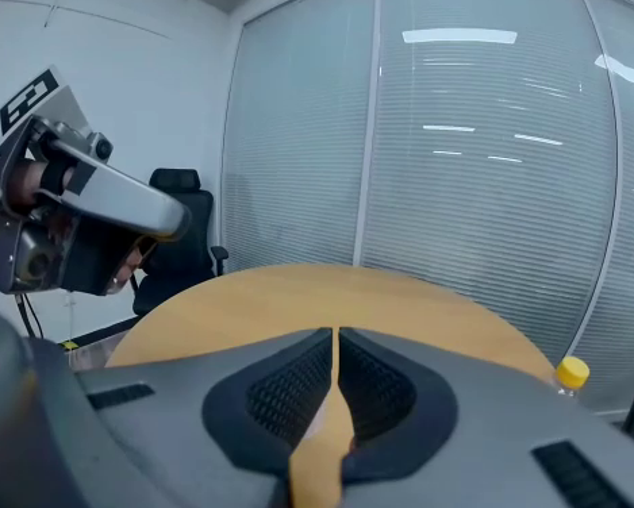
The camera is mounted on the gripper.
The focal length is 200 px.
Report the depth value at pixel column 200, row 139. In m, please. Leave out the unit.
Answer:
1.263
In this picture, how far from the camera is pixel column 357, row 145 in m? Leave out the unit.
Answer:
0.809
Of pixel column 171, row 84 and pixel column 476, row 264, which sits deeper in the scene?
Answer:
pixel column 171, row 84
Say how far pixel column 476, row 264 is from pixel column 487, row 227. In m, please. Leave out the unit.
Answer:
0.151
